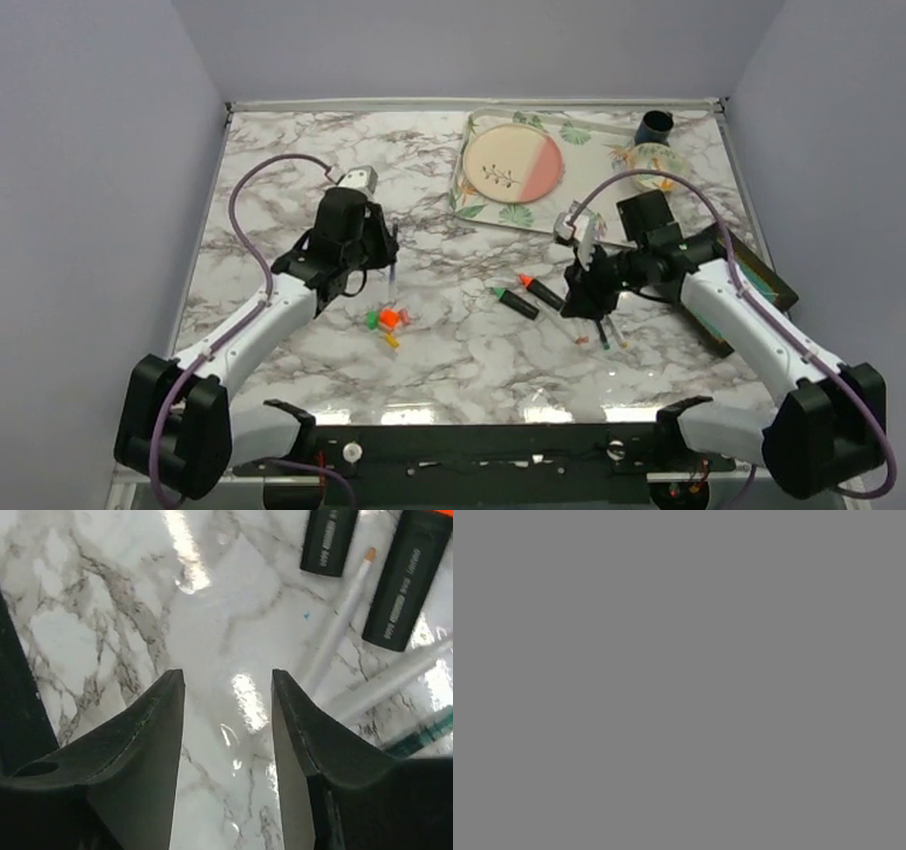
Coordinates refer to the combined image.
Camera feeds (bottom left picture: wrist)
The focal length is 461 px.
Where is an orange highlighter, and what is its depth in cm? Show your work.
Location: (408, 571)
Opposite edges: (391, 546), (439, 561)
Span in the image = √((439 - 391)² + (561 - 546)²) = 50 px
Real span ≈ 2.5 cm
Distance = focal length · real span / span in the image = 461 · 2.5 / 50 = 23.1 cm
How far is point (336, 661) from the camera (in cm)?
25.6
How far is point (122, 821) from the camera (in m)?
0.076
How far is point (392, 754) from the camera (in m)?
0.247
